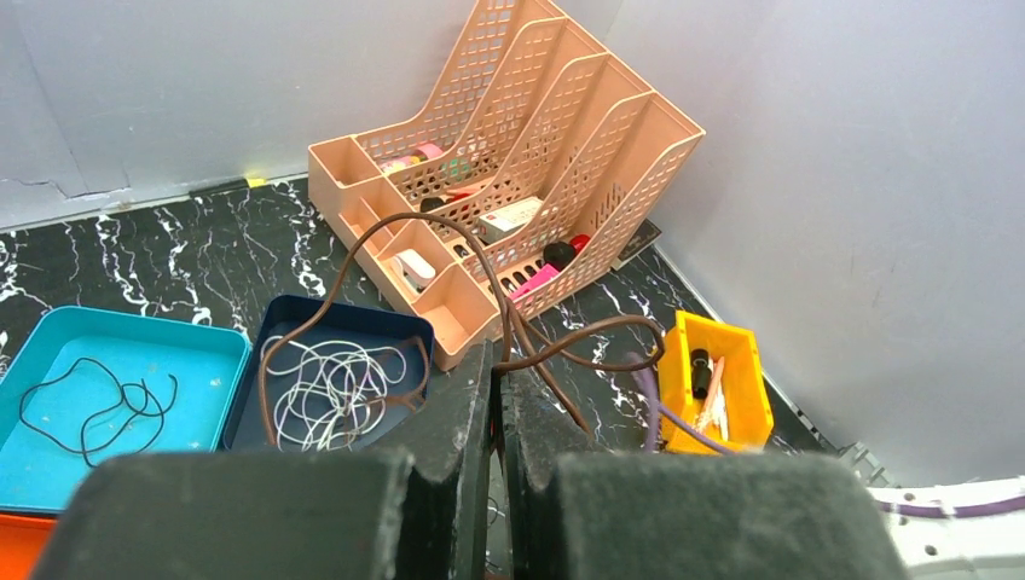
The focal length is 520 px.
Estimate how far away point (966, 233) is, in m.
0.580
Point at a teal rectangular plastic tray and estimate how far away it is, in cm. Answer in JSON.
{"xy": [148, 349], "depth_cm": 54.5}
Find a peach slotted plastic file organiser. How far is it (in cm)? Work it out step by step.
Position in the image: (552, 127)
Endpoints: (374, 282), (624, 65)
Apparent span = √((624 − 374)² + (282 − 65)²) = 331 px
Real span ≈ 41.5 cm
Depth = focal length × real span / apparent span = 520 × 41.5 / 331 = 65.2 cm
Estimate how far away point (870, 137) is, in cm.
62.7
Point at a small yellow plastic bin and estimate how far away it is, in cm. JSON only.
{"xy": [699, 332], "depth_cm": 72.1}
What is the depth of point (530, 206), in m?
0.789
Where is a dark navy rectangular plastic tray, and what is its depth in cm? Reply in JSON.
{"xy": [371, 326], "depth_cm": 61.8}
